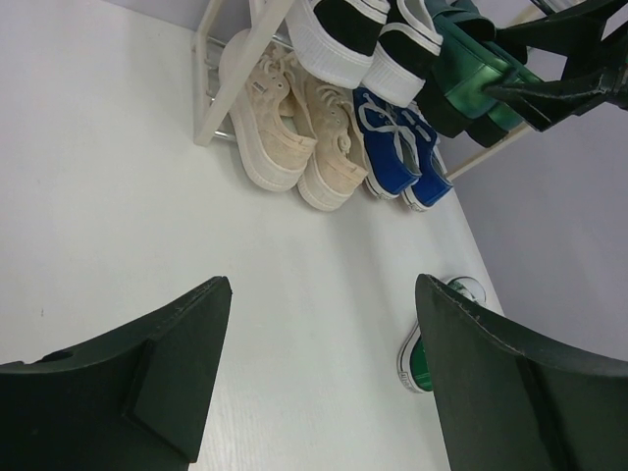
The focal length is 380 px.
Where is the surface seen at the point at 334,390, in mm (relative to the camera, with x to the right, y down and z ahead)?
(19, 189, 469)

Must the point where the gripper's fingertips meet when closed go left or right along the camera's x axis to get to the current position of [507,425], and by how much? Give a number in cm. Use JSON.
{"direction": "right", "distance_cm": 3.6}

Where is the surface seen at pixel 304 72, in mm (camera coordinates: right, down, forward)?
(-20, -231, 538)

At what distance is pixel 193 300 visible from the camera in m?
0.113

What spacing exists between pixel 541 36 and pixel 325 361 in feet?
1.476

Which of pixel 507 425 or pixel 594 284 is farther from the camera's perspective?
pixel 594 284

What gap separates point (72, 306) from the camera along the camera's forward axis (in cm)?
35.0

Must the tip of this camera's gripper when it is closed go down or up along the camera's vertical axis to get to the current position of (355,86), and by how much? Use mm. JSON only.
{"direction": "up", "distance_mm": 171}

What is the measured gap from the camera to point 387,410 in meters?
0.502

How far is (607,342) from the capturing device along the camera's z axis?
673 millimetres

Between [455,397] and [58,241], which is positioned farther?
[58,241]

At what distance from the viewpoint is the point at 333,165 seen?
1.675ft

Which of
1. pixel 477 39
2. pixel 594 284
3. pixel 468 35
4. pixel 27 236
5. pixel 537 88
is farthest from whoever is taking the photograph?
pixel 594 284

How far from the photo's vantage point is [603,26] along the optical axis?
0.385 metres

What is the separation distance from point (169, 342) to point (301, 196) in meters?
0.467

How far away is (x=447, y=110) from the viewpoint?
1.556 ft

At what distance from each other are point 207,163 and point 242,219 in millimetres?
88

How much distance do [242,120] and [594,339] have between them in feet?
2.340

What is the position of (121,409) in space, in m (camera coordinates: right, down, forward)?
(-0.037, 0.032, 0.071)

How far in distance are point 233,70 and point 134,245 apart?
0.711 ft

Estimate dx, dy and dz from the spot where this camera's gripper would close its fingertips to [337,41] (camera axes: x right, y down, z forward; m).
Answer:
(0.015, -0.196, 0.198)

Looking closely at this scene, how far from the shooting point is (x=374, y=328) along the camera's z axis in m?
0.549

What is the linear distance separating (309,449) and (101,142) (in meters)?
0.415

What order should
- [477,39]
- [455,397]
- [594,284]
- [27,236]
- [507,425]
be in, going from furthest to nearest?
1. [594,284]
2. [477,39]
3. [27,236]
4. [455,397]
5. [507,425]

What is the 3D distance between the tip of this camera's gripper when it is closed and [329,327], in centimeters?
36.8

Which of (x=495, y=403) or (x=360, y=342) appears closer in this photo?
(x=495, y=403)

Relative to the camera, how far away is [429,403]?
1.801ft
